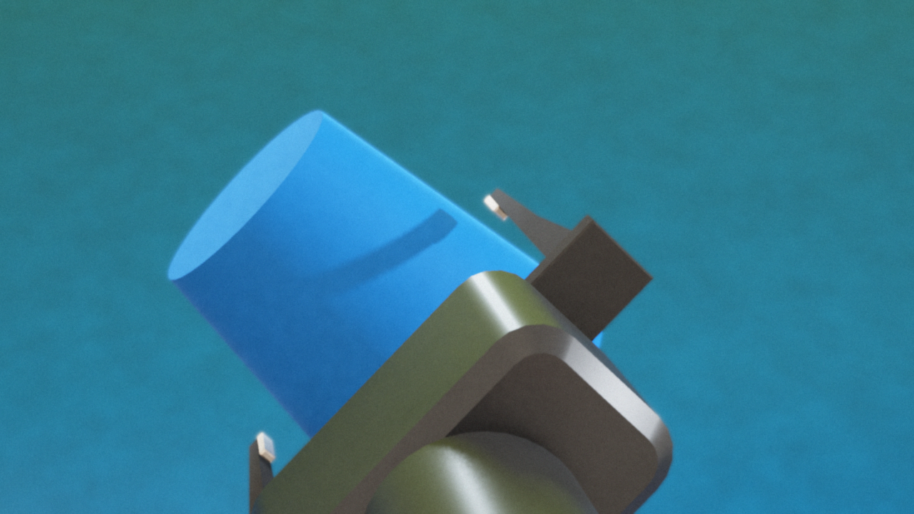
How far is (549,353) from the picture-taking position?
311 millimetres

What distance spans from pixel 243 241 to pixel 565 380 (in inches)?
5.65

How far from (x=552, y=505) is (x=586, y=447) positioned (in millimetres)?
41

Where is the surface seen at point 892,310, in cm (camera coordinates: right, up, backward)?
(59.9, -7.4, -227.5)

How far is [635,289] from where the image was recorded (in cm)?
36.4

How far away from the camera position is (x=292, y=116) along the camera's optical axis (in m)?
2.619

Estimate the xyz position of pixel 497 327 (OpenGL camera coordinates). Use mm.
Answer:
(8, -14, -318)

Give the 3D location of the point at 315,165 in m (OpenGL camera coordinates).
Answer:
(-0.037, 0.024, -0.437)

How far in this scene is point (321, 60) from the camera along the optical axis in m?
2.743

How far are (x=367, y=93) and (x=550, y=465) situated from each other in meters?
2.392

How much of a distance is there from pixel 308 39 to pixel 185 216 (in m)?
0.504

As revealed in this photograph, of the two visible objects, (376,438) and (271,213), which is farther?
(271,213)

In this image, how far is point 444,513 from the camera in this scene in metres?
0.278

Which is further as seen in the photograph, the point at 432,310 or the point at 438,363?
the point at 432,310

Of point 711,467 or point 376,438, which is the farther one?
point 711,467

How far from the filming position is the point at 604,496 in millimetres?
320

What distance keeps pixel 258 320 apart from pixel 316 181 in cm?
4.0

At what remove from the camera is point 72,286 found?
2299mm

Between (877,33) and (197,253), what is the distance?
2.527 meters

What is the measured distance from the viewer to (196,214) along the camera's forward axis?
2.425 meters

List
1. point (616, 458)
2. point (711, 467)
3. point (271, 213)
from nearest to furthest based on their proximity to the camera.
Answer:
point (616, 458) < point (271, 213) < point (711, 467)

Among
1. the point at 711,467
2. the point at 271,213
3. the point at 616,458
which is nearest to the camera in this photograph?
the point at 616,458

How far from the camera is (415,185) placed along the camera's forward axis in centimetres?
45.9
